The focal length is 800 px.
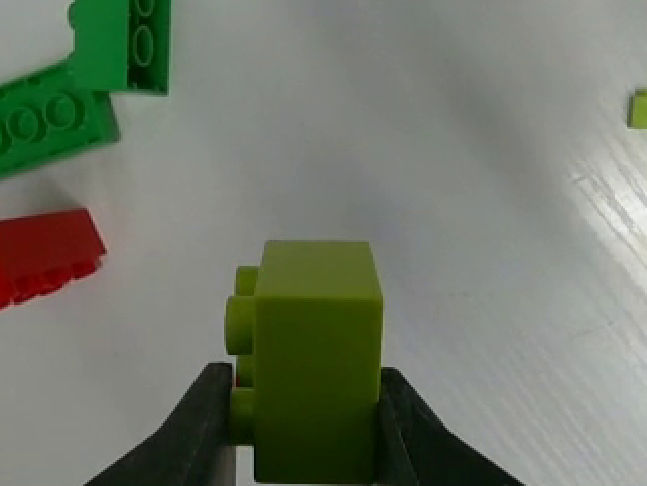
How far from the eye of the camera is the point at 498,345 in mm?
263

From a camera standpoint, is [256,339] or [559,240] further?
[559,240]

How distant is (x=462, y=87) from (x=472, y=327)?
7.9cm

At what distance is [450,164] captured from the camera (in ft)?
0.85

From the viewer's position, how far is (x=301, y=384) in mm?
125

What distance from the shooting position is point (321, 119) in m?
0.27

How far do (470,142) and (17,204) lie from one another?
172 mm

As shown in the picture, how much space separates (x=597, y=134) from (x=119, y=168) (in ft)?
0.54

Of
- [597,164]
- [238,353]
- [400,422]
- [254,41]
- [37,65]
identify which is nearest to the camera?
[400,422]

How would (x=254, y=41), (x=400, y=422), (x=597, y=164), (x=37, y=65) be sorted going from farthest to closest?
(x=37, y=65), (x=254, y=41), (x=597, y=164), (x=400, y=422)

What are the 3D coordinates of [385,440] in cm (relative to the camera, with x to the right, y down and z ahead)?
(0.8, 2.7, 10.7)

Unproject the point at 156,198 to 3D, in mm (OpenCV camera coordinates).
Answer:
(-61, -16, 288)

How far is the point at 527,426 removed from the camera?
26.4 centimetres

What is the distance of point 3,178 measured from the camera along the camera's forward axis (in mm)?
299

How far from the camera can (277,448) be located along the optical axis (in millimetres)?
127

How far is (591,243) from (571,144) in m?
0.03

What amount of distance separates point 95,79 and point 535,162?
5.63 inches

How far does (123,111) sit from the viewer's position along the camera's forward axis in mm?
287

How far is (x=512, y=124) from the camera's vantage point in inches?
10.01

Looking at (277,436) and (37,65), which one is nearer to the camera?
(277,436)

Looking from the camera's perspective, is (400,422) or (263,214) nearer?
(400,422)

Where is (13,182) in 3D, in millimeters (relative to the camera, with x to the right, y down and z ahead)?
(-118, -23, 302)

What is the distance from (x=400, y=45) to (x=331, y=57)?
2.3 centimetres
